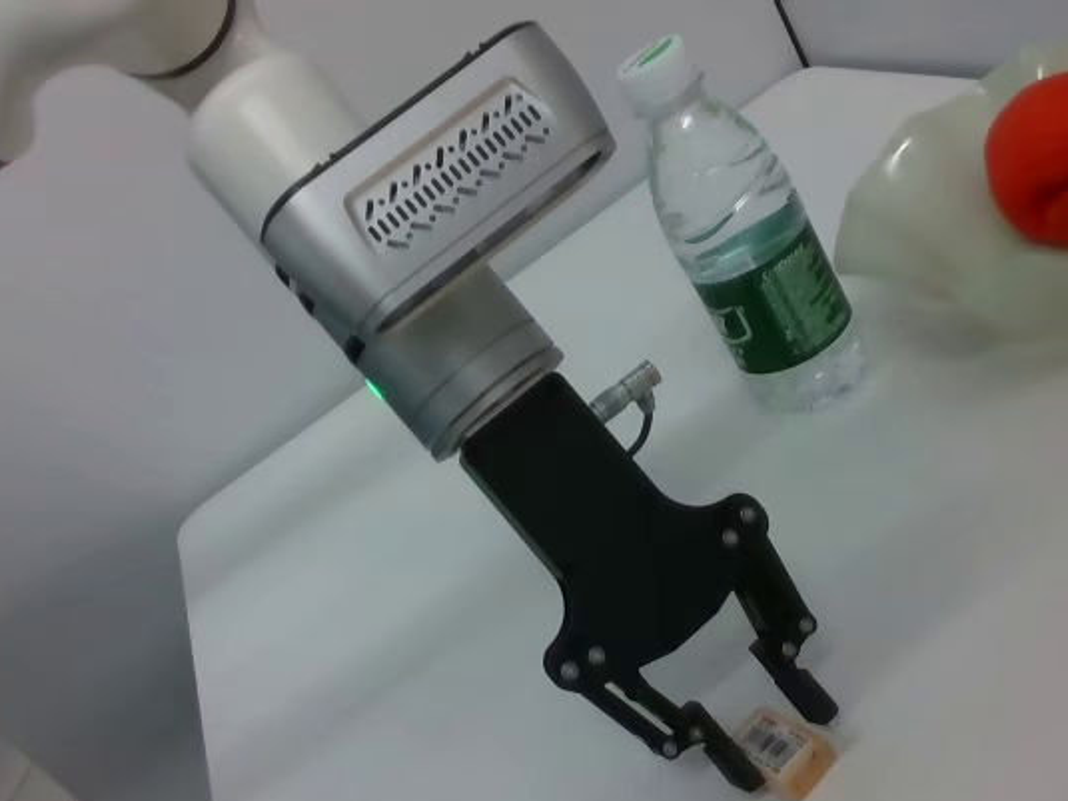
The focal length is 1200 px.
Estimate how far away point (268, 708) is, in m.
0.634
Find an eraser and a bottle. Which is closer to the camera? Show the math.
Eraser: pixel (797, 752), depth ≈ 40.3 cm
Bottle: pixel (757, 240), depth ≈ 53.2 cm
Compare the depths: 40.3 < 53.2
Closer to the camera: eraser
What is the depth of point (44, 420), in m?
0.866
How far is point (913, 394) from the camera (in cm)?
54.8
